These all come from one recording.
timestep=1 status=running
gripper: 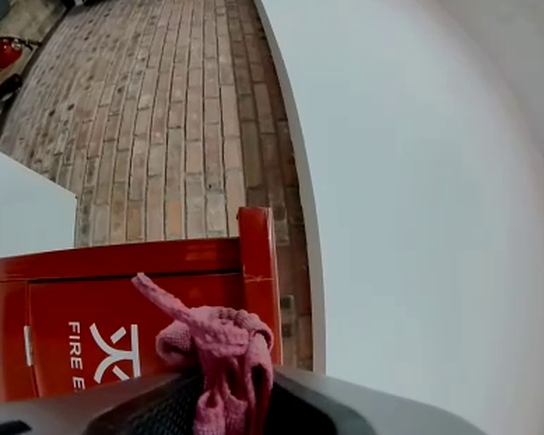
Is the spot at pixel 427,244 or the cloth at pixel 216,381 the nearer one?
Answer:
Should be the cloth at pixel 216,381.
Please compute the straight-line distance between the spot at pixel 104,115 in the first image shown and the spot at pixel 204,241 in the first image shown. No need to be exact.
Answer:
Estimated: 85 cm.
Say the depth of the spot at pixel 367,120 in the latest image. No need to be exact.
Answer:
Around 59 cm.
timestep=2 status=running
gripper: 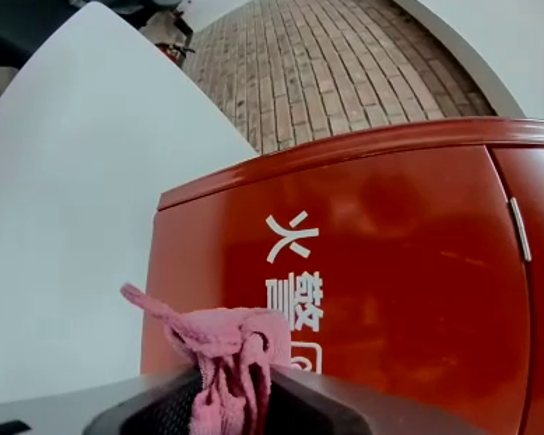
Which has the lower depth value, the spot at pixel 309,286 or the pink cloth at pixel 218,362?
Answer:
The pink cloth at pixel 218,362 is in front.
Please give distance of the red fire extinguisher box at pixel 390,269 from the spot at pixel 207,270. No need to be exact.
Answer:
They're about 13 cm apart.
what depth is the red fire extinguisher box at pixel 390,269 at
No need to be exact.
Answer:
Looks like 11 cm.
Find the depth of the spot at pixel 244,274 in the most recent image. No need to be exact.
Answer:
Around 14 cm.
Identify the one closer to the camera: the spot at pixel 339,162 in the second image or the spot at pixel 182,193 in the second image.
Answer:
The spot at pixel 339,162 in the second image is the nearer one.
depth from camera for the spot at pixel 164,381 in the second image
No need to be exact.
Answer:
That's 6 cm.
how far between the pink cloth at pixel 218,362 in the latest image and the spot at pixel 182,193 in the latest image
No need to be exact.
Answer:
Estimated: 17 cm.
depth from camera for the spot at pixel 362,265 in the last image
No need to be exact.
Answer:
It's about 12 cm away.
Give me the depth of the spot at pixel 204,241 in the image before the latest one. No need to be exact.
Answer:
The spot at pixel 204,241 in the image before the latest one sits about 14 cm away.
